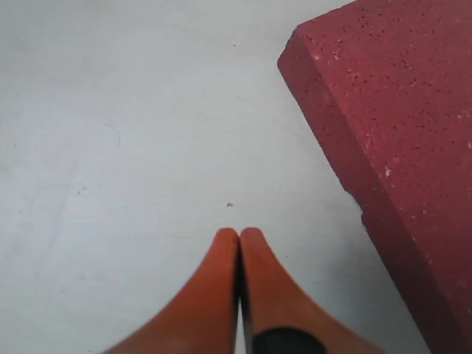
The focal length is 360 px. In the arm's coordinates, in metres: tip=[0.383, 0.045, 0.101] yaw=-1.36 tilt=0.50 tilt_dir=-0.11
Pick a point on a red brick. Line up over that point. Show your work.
Red brick: at (398, 133)
Going straight down, the gripper lands at: (207, 230)
Gap right in the image ≈ 0.102 m
Gap up in the image ≈ 0.057 m
Image right, in the arm's axes = (cos(yaw), sin(yaw)) = (cos(-1.36), sin(-1.36)) = (0.209, -0.978)
Image up, in the arm's axes = (-sin(yaw), cos(yaw)) = (0.978, 0.209)
Move = gap right × image right + gap up × image up = 0.102 × (0.209, -0.978) + 0.057 × (0.978, 0.209) = (0.077, -0.088) m
New position = tip + move = (0.383, 0.045) + (0.077, -0.088) = (0.460, -0.043) m
Length of the move = √(0.077² + (-0.088)²) = 0.117 m
Lined up before the move (within 0.02 m)? 0.117 ≥ 0.02, so no
